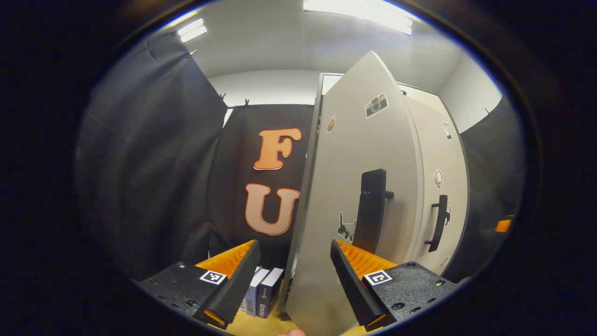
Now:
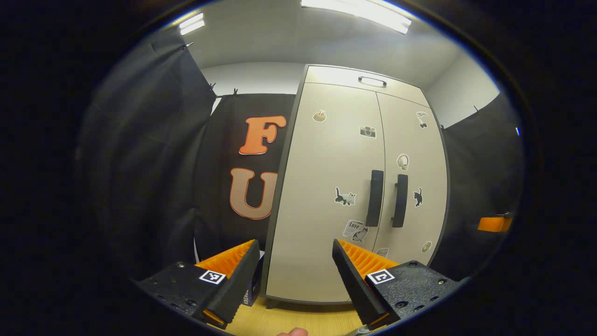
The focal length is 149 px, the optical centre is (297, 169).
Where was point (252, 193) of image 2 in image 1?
[268, 209]
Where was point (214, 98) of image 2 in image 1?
[225, 109]
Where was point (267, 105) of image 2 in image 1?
[281, 117]
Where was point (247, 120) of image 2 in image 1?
[261, 133]
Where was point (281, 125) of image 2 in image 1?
[296, 139]
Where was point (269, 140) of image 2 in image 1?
[285, 154]
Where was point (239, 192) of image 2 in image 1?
[255, 208]
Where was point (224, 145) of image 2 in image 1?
[238, 160]
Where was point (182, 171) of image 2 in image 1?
[196, 185]
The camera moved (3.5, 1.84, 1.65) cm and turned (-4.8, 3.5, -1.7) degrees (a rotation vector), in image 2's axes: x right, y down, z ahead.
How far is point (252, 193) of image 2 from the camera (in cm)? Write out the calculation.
In image 1: (268, 209)
Lens distortion: too large to triangulate
Depth by eye ≈ 85.5 cm
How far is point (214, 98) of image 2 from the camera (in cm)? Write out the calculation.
In image 1: (225, 109)
Lens distortion: too large to triangulate
Depth by eye ≈ 103.0 cm
